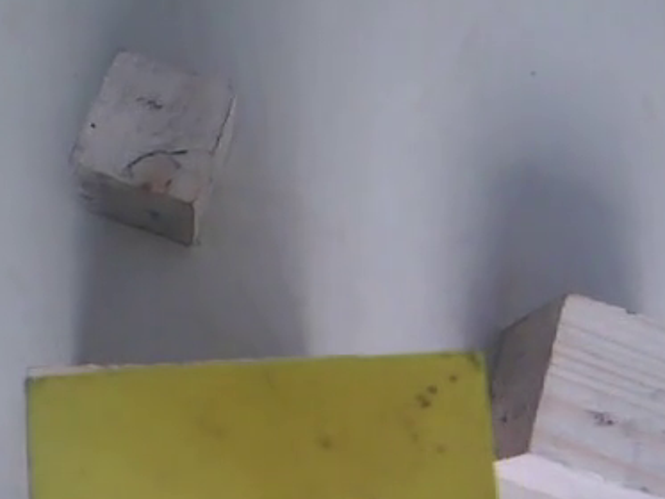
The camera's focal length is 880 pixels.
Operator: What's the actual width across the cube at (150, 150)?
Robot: 4.1 cm
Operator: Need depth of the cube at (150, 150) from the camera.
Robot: 25.8 cm
